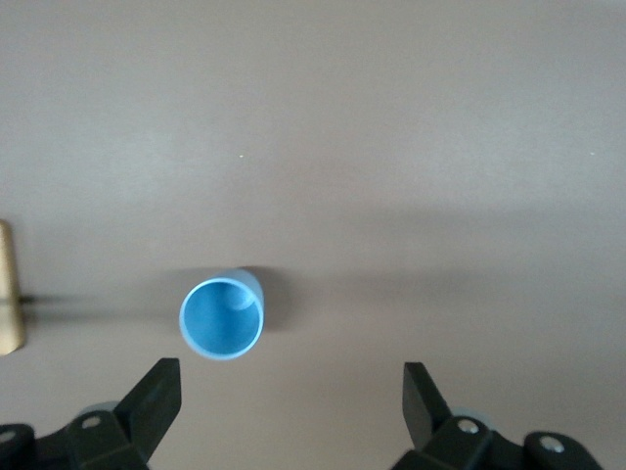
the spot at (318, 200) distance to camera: 455 mm
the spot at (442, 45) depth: 440 mm
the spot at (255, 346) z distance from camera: 475 mm
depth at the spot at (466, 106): 451 mm
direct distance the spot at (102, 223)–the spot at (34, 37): 211 mm
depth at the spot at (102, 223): 441 mm
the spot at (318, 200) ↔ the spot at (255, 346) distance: 198 mm
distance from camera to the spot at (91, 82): 419 mm
